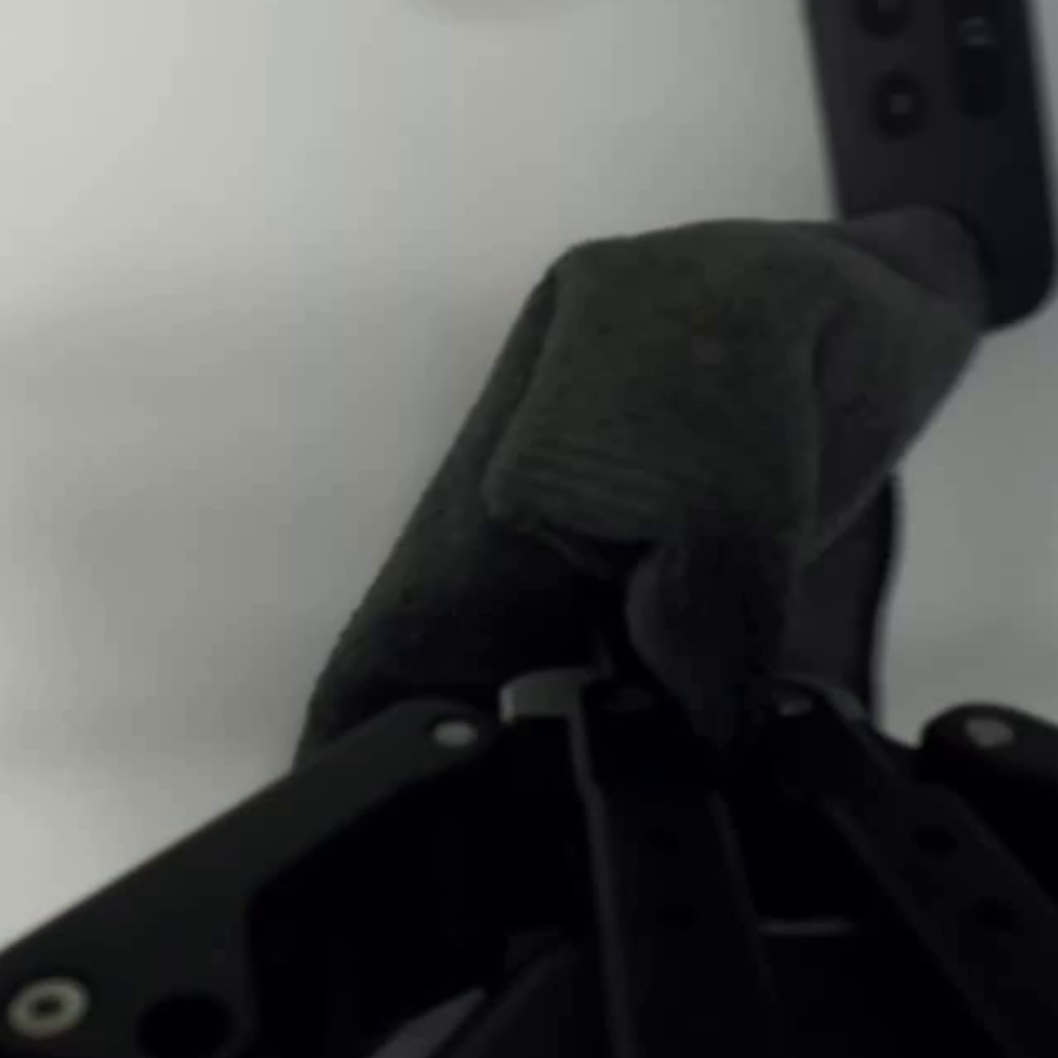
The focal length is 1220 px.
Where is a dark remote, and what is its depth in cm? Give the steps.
Position in the image: (950, 92)
Edges: (826, 128), (1042, 99)
Apparent size = √((1042 − 826)² + (128 − 99)²) = 218 px
True size ≈ 4.6 cm
Distance from the camera = focal length × true size / apparent size = 1220 × 4.6 / 218 = 25.7 cm
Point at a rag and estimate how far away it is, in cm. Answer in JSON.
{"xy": [683, 375], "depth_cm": 13.4}
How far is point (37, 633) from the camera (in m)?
0.237
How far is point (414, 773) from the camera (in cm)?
11.3
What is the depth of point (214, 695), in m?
0.245
